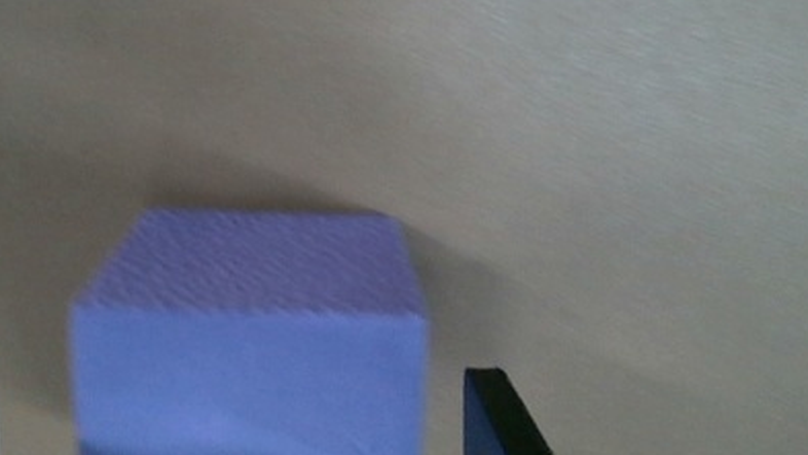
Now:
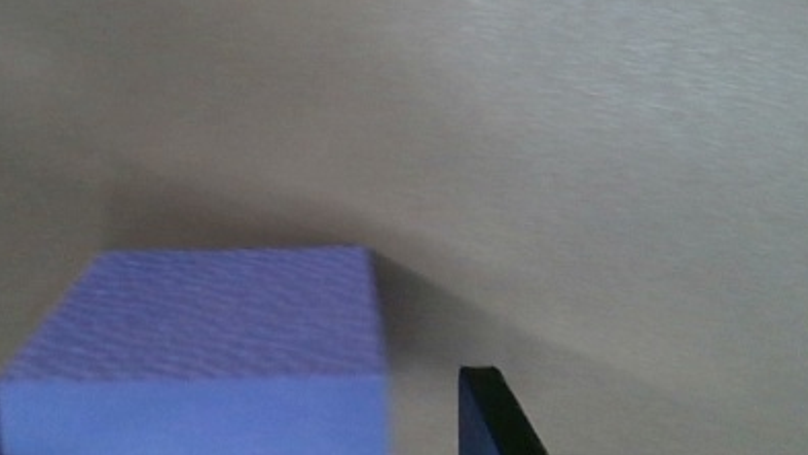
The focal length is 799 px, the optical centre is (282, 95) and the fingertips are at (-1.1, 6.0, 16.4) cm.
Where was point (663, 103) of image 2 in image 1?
[658, 83]
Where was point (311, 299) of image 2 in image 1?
[352, 256]
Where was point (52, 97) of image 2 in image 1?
[78, 82]
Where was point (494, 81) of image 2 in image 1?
[502, 59]
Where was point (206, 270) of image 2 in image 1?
[249, 229]
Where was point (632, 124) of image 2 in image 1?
[630, 101]
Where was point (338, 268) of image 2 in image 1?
[372, 233]
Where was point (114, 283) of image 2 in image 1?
[164, 234]
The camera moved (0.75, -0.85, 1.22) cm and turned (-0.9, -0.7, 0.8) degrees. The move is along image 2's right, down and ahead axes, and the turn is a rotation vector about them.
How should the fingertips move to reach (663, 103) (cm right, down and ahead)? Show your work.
Same point in image 1: (658, 83)
Lens distortion: small
With the camera's turn undone = (658, 83) rotated by (0.9, 0.7, -0.8) degrees = (670, 65)
Shift in y = 65 - 103 = -38 px
Pixels from centre = 65 - 95 = -30 px
Depth = (focal length * move down - pixels from centre * move ahead) / shift = (799 * (-0.85) - (-30) * 1.22) / (-38) = (-679.15 - (-36.6)) / (-38) = -642.55 / (-38) = 16.9 cm
Right of the camera = (x - centre x) * depth / focal length = (663 - 282) * 16.9 / 799 = 8.1 cm
Down from the camera = (y - centre y) * depth / focal length = (103 - 95) * 16.9 / 799 = 0.2 cm
Offset = (right, down, depth) - fingertips = (8.1, 0.2, 16.9) - (-1.1, 6.0, 16.4) = (9.2, -5.8, 0.5) cm
Would the fingertips close on that exact spot? no
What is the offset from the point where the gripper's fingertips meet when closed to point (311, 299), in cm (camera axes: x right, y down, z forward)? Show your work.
Same point in image 1: (352, 256)
Lens distortion: small
With the camera's turn undone = (352, 256) rotated by (0.9, 0.7, -0.8) degrees = (364, 242)
Shift in y = 242 - 299 = -57 px
Pixels from centre = 242 - 95 = 147 px
Depth = (focal length * move down - pixels from centre * move ahead) / shift = (799 * (-0.85) - 147 * 1.22) / (-57) = (-679.15 - 179.34) / (-57) = -858.49 / (-57) = 15.1 cm
Right of the camera = (x - centre x) * depth / focal length = (311 - 282) * 15.1 / 799 = 0.5 cm
Down from the camera = (y - centre y) * depth / focal length = (299 - 95) * 15.1 / 799 = 3.9 cm
Offset = (right, down, depth) - fingertips = (0.5, 3.9, 15.1) - (-1.1, 6.0, 16.4) = (1.6, -2.1, -1.3) cm
Would the fingertips close on that exact spot? no
